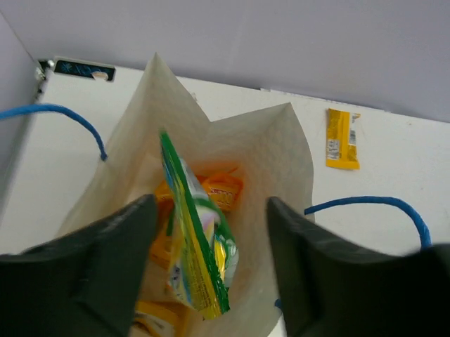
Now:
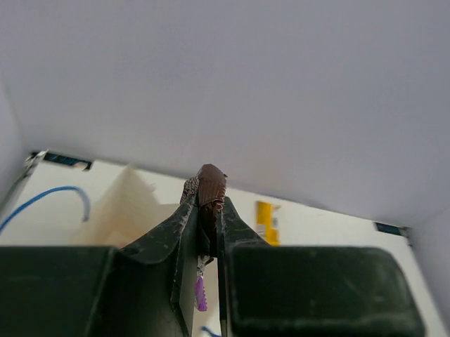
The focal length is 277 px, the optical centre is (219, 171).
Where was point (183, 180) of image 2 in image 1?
[231, 87]
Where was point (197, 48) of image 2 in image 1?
out of view
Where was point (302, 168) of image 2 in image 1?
[402, 57]
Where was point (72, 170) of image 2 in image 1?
[92, 82]
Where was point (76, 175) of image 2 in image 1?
[98, 88]
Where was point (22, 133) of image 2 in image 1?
[20, 36]
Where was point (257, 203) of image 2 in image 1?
[328, 112]
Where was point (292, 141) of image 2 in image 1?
[400, 11]
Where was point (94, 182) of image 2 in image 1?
[121, 95]
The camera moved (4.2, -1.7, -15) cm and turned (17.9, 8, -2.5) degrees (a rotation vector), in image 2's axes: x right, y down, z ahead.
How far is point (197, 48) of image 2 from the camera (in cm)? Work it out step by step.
Match in image 1: out of view, so can't triangulate
Depth by eye ≈ 47.9 cm
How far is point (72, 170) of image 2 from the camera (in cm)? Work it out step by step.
Match in image 1: (92, 82)
Lens distortion: small
With the camera's turn undone = (92, 82) rotated by (-17.9, -8, 2.5) degrees = (52, 162)
Parallax in x = 52 - 72 = -20 px
Pixels from centre = 52 - 219 = -167 px
Depth = (focal length · move right - pixels from centre · move ahead) / parallax = (277 · 4.2 - (-167) · (-15)) / (-20) = (1163.4 - 2505) / (-20) = -1341.6 / (-20) = 67.1 cm
